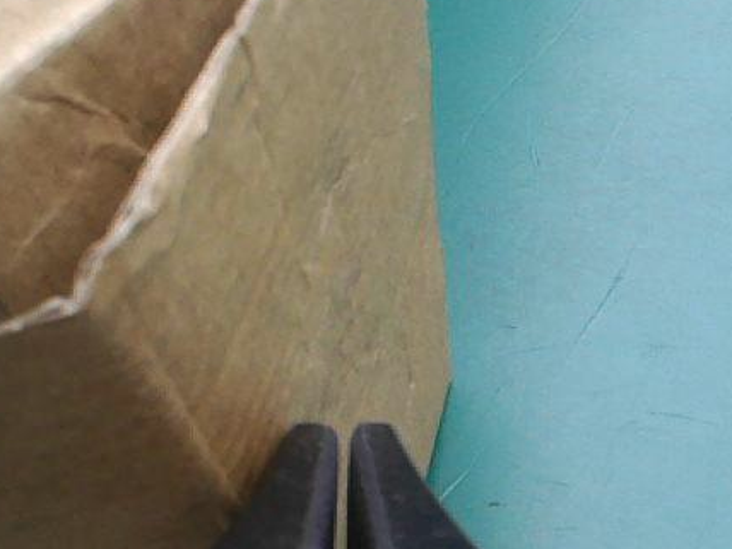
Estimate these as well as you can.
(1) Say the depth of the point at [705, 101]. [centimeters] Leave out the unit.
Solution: 29.2
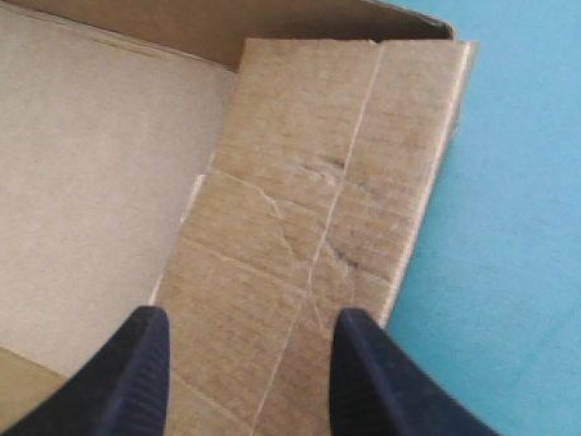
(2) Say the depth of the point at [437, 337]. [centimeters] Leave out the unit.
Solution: 28.9
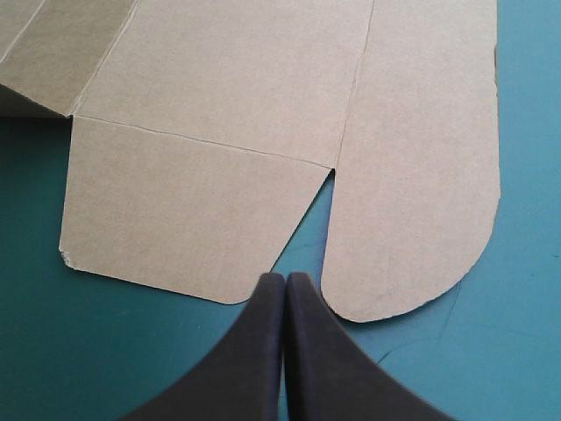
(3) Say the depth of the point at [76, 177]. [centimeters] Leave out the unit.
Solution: 25.4
